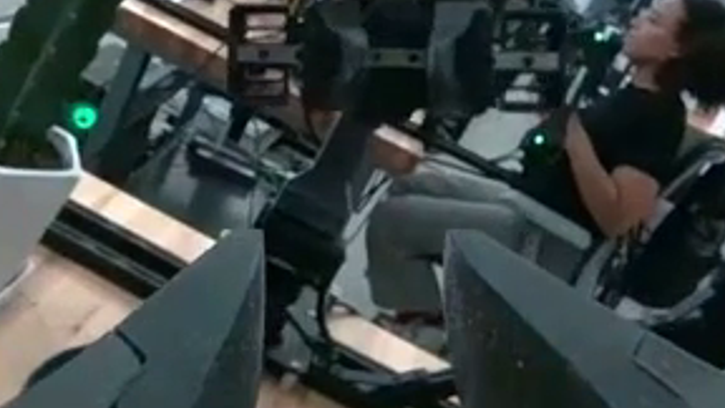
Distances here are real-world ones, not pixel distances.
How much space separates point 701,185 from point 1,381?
6.973ft

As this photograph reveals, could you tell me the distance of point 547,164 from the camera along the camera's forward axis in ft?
6.91

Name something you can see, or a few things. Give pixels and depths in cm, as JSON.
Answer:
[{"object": "person", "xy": [643, 119], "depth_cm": 210.1}]

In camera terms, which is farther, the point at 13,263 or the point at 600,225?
the point at 600,225

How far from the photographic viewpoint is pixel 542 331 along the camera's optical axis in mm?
78

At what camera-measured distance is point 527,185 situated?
2.23 meters

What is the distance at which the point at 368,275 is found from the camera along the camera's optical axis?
2.29 metres

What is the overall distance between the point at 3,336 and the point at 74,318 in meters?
0.07

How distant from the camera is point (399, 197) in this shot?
2.31m

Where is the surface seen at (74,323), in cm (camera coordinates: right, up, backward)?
(-25.8, -10.6, -72.0)

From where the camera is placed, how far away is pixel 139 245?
85.1 cm

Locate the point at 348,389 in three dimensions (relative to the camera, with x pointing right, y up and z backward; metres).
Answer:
(-0.016, -0.179, -0.818)

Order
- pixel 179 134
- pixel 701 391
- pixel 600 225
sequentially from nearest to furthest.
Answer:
pixel 701 391 → pixel 600 225 → pixel 179 134

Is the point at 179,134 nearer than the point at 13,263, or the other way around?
the point at 13,263

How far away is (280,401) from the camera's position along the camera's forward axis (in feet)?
2.54

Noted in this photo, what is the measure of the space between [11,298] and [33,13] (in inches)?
10.13

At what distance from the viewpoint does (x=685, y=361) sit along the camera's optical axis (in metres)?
0.07

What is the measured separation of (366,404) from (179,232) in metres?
0.29
